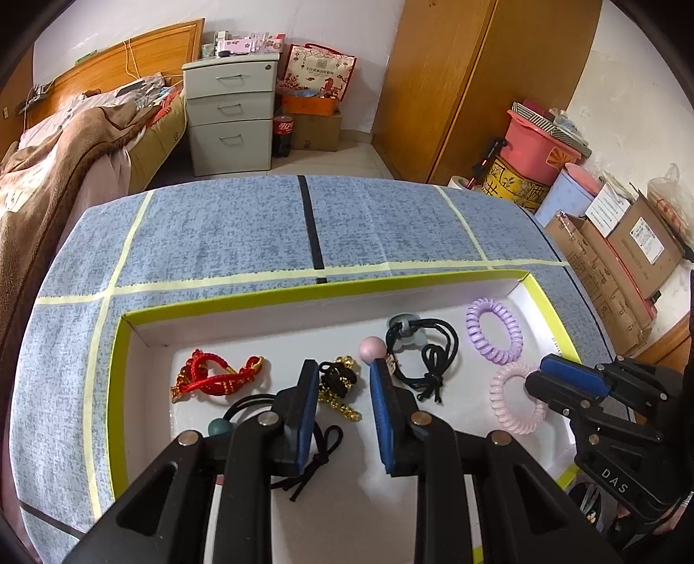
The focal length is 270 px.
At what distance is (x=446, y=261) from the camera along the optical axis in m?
0.207

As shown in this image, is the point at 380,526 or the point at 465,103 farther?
the point at 465,103

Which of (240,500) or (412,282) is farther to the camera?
(412,282)

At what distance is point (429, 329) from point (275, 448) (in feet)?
0.413

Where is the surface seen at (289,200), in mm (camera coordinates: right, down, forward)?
(-45, -85, 215)

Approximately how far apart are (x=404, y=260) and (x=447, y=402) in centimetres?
10.8

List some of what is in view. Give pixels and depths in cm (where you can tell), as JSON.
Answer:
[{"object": "tray", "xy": [304, 292], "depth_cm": 13.1}, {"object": "blue cloth", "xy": [217, 230], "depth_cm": 18.4}, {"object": "pink bead", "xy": [372, 349], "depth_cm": 13.6}, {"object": "cola bottle", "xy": [283, 135], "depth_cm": 112.1}, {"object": "gold-beaded black tie", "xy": [338, 386]}, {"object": "red knotted cord", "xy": [217, 378]}]

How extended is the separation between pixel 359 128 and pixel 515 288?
5.400ft

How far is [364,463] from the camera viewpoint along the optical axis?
11.2 centimetres

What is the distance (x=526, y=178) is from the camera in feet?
2.420

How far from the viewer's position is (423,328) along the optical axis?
0.523 feet

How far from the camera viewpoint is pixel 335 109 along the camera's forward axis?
1201 mm

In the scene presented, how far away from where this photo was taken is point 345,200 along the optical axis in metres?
0.226

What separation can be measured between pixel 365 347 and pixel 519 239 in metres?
0.250

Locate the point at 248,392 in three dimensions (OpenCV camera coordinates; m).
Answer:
(-0.048, 0.047, 0.123)

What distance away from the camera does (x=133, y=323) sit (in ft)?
0.346

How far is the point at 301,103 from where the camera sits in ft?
3.506

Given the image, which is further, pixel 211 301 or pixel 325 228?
pixel 325 228
